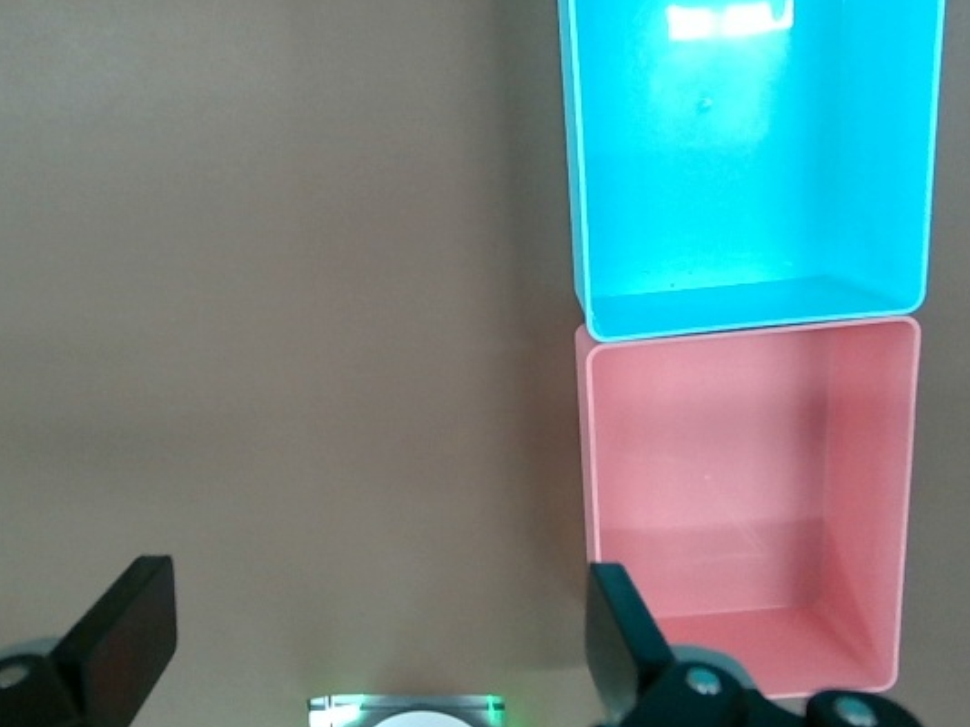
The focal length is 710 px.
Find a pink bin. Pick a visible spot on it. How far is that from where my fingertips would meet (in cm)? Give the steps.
Where the fingertips would meet: at (387, 577), depth: about 16.4 cm
Pink bin: at (749, 498), depth: about 63.6 cm
Forward = object depth - fingertip depth = 63.6 - 16.4 = 47.2 cm
Right of the fingertips: about 29.8 cm
Down from the fingertips: about 10.2 cm
Straight-line distance = sqrt(forward^2 + right^2 + down^2) = sqrt(47.2^2 + 29.8^2 + 10.2^2) = 56.7 cm
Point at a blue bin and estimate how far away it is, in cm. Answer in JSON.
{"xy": [752, 119], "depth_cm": 56.0}
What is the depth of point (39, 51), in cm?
55.9
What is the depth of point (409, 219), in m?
0.585
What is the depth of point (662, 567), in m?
0.655
